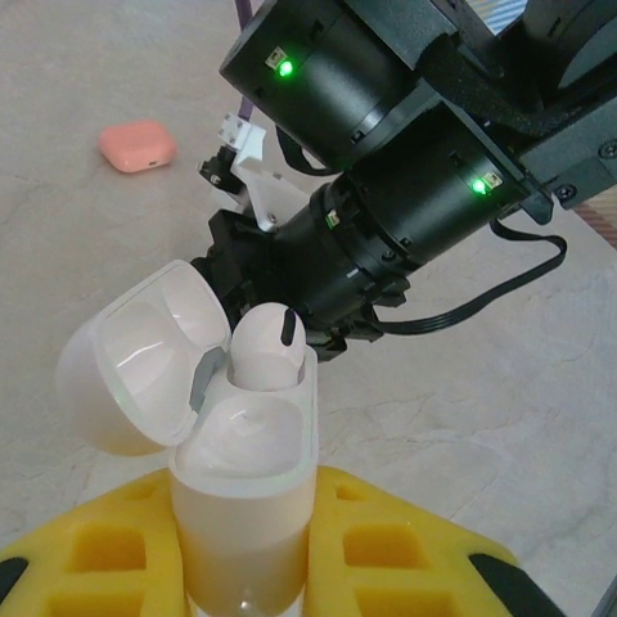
Distance from the closed salmon-pink case at [139, 144] to the white charging case at [247, 469], in centimeters? Leave out the unit. Answer: 37.7
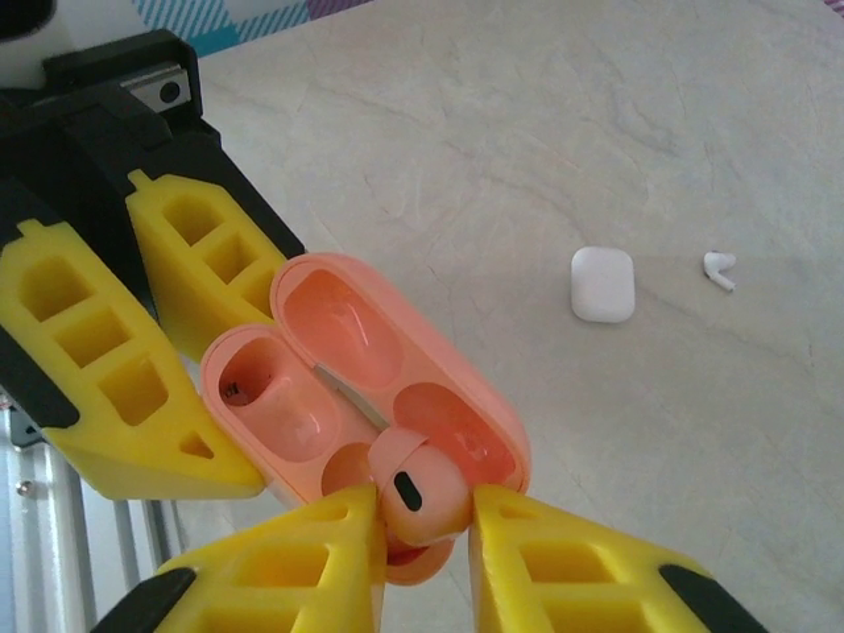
Distance from the white earbud at [719, 269] to the salmon-pink earbud at [421, 484], in centimeters? Leave out the unit. Answer: 38.4
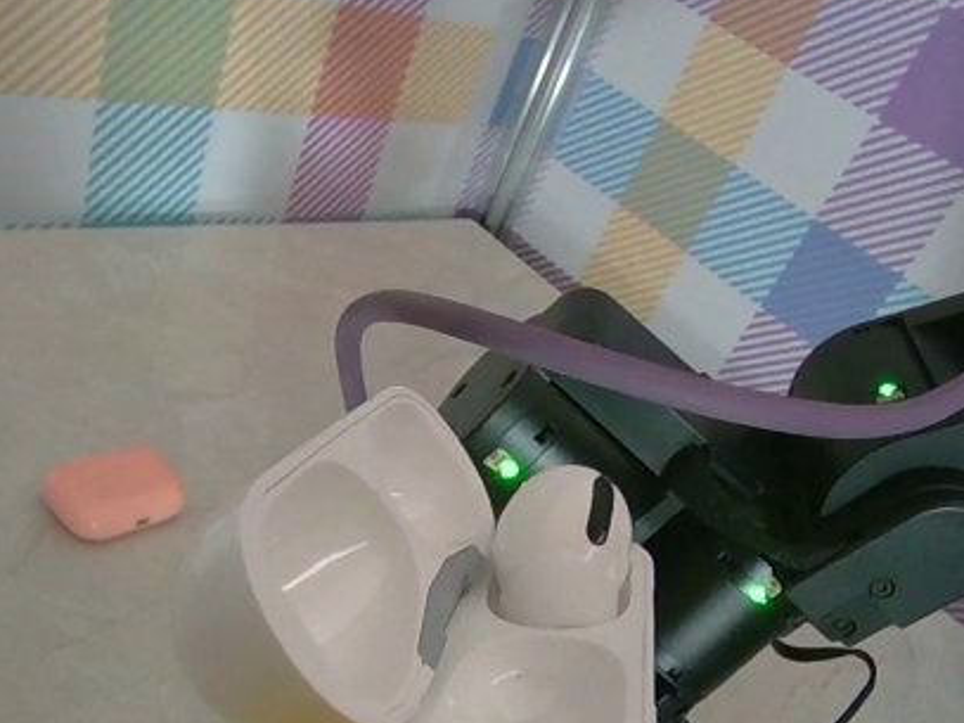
Distance from the salmon-pink case at [114, 491] to the seated white earbud at [557, 548], in centimeters? Leave out the unit. Answer: 39.0
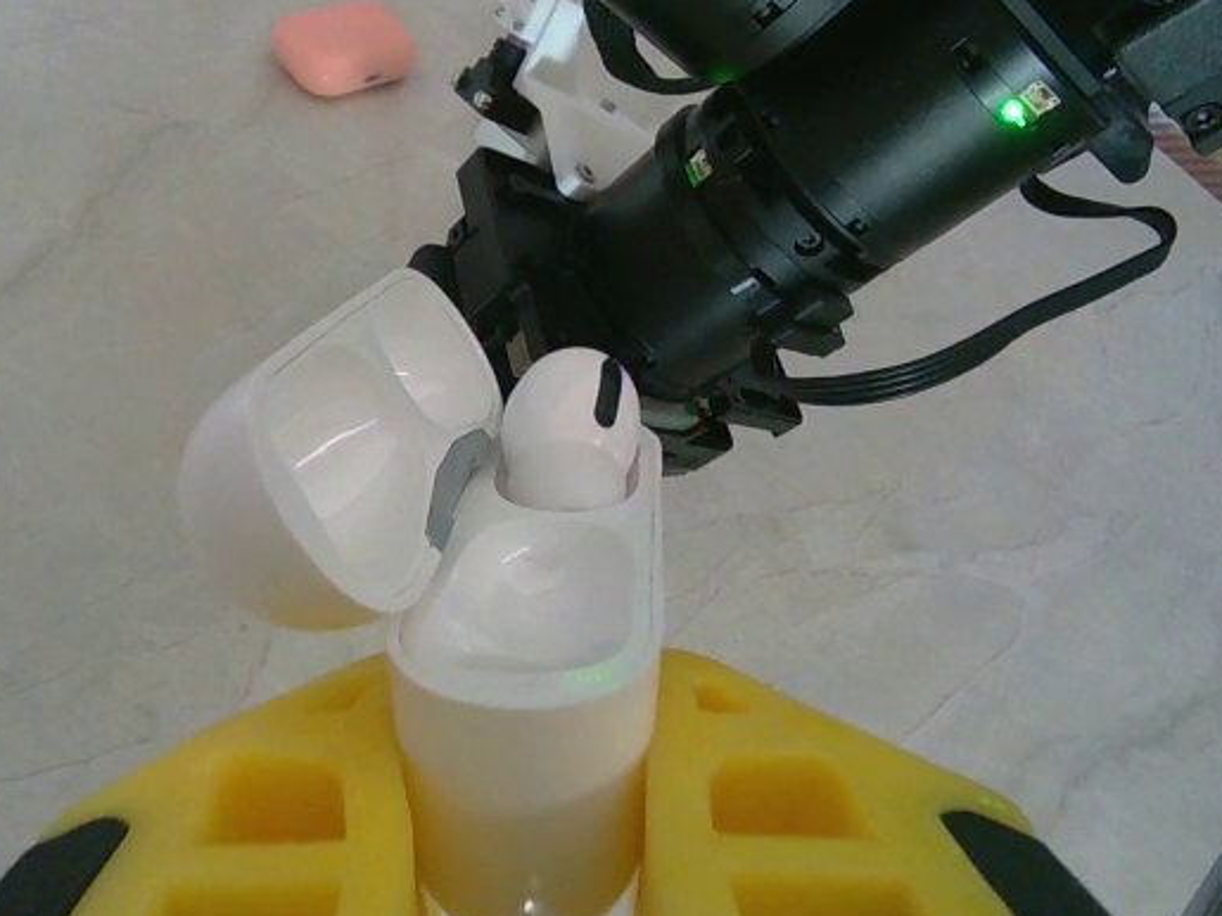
Distance from the white charging case at [525, 715] to the pink case at [340, 46], in centimeters? Leave out the unit. Answer: 38.7
